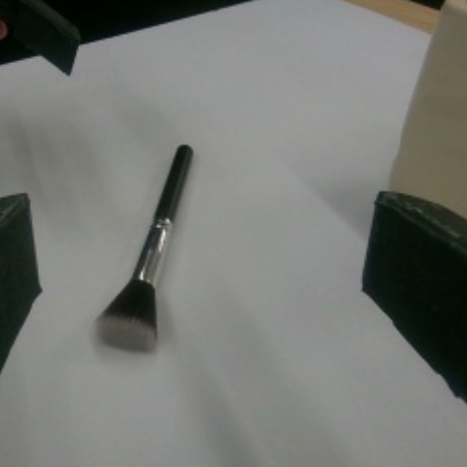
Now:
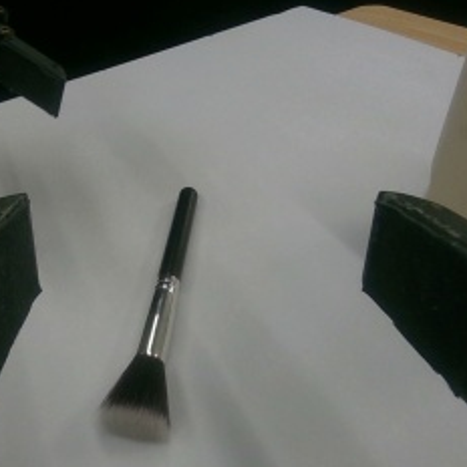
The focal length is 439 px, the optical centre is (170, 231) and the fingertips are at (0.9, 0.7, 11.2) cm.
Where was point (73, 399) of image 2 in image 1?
[73, 317]
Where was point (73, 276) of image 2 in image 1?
[75, 224]
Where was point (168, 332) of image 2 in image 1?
[159, 266]
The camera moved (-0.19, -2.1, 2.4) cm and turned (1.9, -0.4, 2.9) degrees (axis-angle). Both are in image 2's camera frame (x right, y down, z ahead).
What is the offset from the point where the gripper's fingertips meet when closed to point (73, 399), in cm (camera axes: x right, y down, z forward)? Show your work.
Same point in image 1: (73, 317)
Lens distortion: small
Without the rotation = (73, 317) rotated by (-1.9, 0.4, -2.9) degrees = (80, 337)
Parallax in y = 337 − 399 = -62 px
Pixels from centre = 337 − 231 = 106 px
Depth = (focal length × move down − pixels from centre × move ahead) / parallax = (439 × (-2.1) − 106 × 2.4) / (-62) = (-921.9 − 254.4) / (-62) = -1176.3 / (-62) = 19.0 cm
Right of the camera = (x − centre x) × depth / focal length = (73 − 170) × 19.0 / 439 = -4.2 cm
Down from the camera = (y − centre y) × depth / focal length = (399 − 231) × 19.0 / 439 = 7.3 cm
From the fingertips = (right, down, depth) − fingertips = (-4.2, 7.3, 19.0) − (0.9, 0.7, 11.2) = (-5.1, 6.6, 7.8) cm
Between the fingers? no
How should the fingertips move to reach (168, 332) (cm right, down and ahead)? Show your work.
Same point in image 1: (159, 266)
Lens distortion: small
Without the rotation = (159, 266) rotated by (-1.9, 0.4, -2.9) degrees = (164, 281)
Parallax in y = 281 − 332 = -51 px
Pixels from centre = 281 − 231 = 50 px
Depth = (focal length × move down − pixels from centre × move ahead) / parallax = (439 × (-2.1) − 50 × 2.4) / (-51) = (-921.9 − 120) / (-51) = -1041.9 / (-51) = 20.4 cm
Right of the camera = (x − centre x) × depth / focal length = (168 − 170) × 20.4 / 439 = -0.1 cm
Down from the camera = (y − centre y) × depth / focal length = (332 − 231) × 20.4 / 439 = 4.7 cm
From the fingertips = (right, down, depth) − fingertips = (-0.1, 4.7, 20.4) − (0.9, 0.7, 11.2) = (-1.0, 4.0, 9.2) cm
Between the fingers? no
